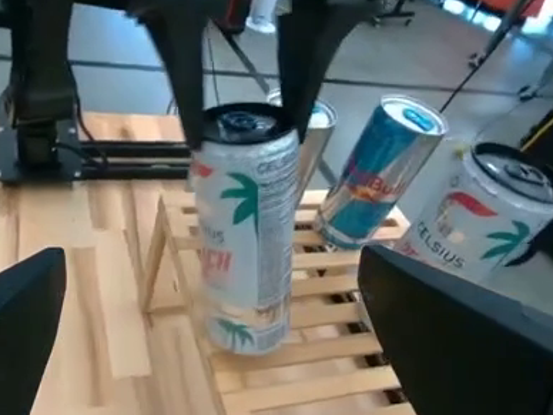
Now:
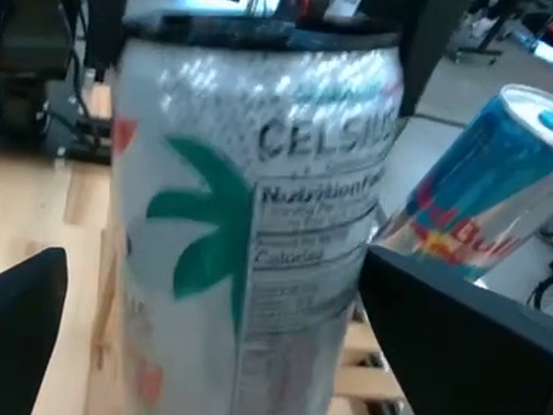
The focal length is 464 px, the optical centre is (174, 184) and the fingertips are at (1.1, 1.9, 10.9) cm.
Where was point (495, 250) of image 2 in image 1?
[394, 191]
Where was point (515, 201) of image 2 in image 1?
[397, 162]
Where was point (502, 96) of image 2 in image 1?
[381, 102]
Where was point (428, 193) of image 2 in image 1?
[352, 164]
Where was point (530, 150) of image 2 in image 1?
[398, 133]
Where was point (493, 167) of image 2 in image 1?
[382, 145]
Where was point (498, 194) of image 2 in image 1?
[387, 159]
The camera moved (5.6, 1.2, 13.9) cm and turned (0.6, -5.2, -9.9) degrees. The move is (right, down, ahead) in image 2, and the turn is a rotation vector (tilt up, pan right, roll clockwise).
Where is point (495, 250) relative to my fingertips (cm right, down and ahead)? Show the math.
Match in image 1: (394, 191)
Lens distortion: small
With the camera's turn undone = (394, 191) rotated by (-0.6, 5.2, 9.9) degrees = (443, 240)
Disparity in x = 443 - 495 = -52 px
Pixels from centre = 443 - 174 = 269 px
Depth = (focal length * move right - pixels from centre * move ahead) / disparity = (464 * 5.6 - 269 * 13.9) / (-52) = (2598.4 - 3739.1) / (-52) = -1140.7 / (-52) = 21.9 cm
Right of the camera ~ 15.4 cm
Down from the camera ~ 3.2 cm
From the fingertips = (right, down, depth) - fingertips = (15.4, 3.2, 21.9) - (1.1, 1.9, 10.9) = (14.3, 1.3, 11.0) cm
If I closed now, would that point be between the fingertips? no
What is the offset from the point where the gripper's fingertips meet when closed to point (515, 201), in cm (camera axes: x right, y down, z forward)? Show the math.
Match in image 1: (397, 162)
Lens distortion: small
With the camera's turn undone = (397, 162) rotated by (-0.6, 5.2, 9.9) degrees = (451, 210)
Disparity in x = 451 - 515 = -64 px
Pixels from centre = 451 - 174 = 277 px
Depth = (focal length * move right - pixels from centre * move ahead) / disparity = (464 * 5.6 - 277 * 13.9) / (-64) = (2598.4 - 3850.3) / (-64) = -1251.9 / (-64) = 19.6 cm
Right of the camera ~ 14.6 cm
Down from the camera ~ 0.7 cm
From the fingertips = (right, down, depth) - fingertips = (14.6, 0.7, 19.6) - (1.1, 1.9, 10.9) = (13.5, -1.2, 8.7) cm
If I closed now, would that point be between the fingertips? no
